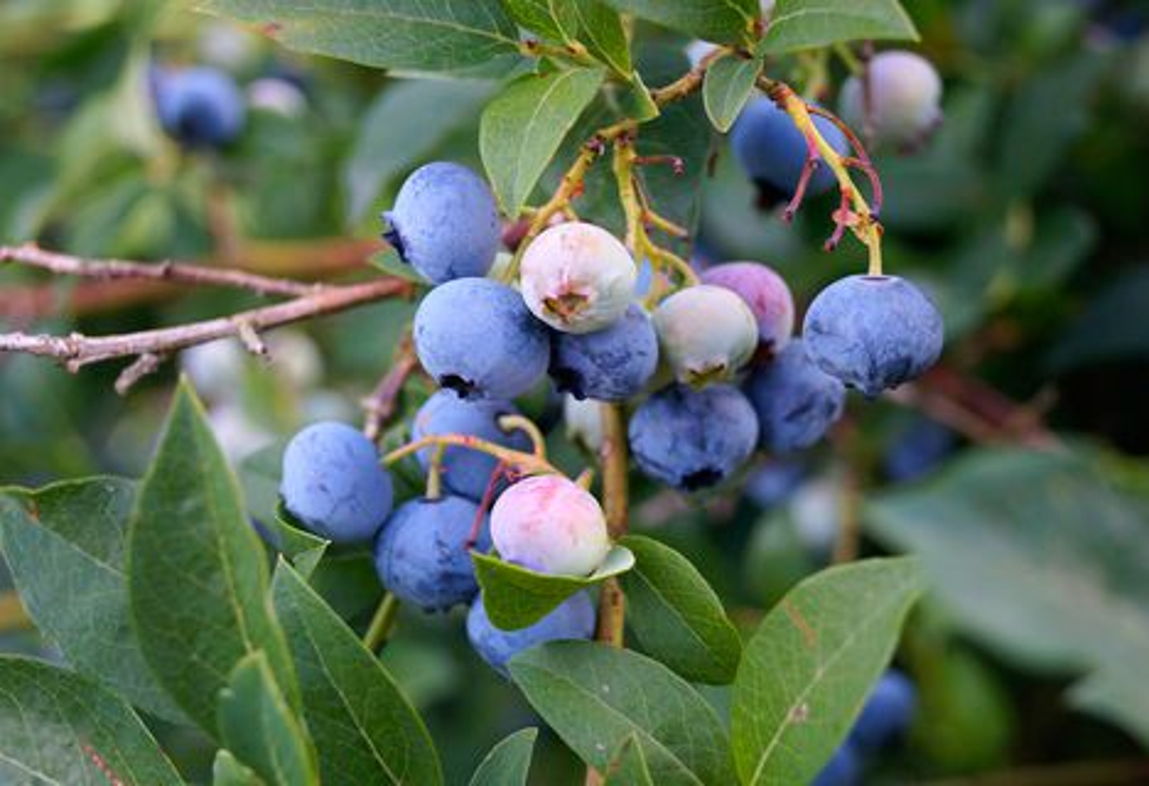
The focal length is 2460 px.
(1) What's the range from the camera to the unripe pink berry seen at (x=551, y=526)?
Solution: 26.5 cm
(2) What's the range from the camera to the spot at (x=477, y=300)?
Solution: 27.3 cm
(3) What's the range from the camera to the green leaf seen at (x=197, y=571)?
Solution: 25.0 cm
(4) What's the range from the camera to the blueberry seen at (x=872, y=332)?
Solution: 26.8 cm
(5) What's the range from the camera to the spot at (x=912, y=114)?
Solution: 34.0 cm
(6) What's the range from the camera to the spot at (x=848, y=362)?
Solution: 27.1 cm
